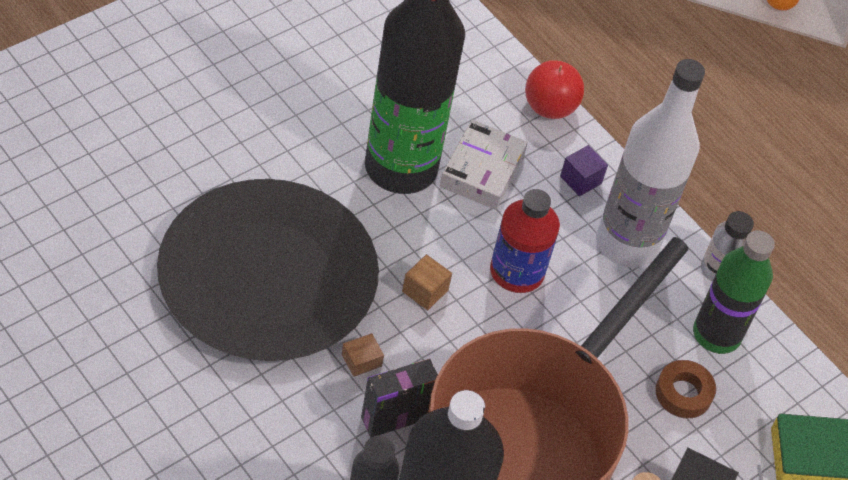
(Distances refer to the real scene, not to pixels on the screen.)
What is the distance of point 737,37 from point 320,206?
1339 mm

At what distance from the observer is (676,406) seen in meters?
1.848

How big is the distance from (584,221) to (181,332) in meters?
0.490

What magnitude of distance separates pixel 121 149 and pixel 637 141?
1.966 ft

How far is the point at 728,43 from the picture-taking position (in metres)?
3.050

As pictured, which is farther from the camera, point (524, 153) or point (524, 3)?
point (524, 3)

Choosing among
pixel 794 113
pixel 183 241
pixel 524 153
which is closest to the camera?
pixel 183 241

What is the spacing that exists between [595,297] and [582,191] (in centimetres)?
14.4

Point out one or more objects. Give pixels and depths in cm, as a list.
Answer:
- box (398,397): 175.2 cm

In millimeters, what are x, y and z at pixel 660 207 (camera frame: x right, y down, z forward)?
(259, -36, 1880)

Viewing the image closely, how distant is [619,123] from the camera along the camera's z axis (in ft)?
9.548

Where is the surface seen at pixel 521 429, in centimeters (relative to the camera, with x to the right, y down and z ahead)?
(10.4, 20.2, 182.5)

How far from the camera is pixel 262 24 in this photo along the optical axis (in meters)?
2.124

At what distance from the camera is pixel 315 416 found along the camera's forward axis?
71.26 inches

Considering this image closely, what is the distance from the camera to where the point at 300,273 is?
1.909 m

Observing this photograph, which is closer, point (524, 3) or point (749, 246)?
point (749, 246)

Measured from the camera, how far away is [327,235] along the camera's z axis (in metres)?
1.938

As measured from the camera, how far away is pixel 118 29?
2.092 m
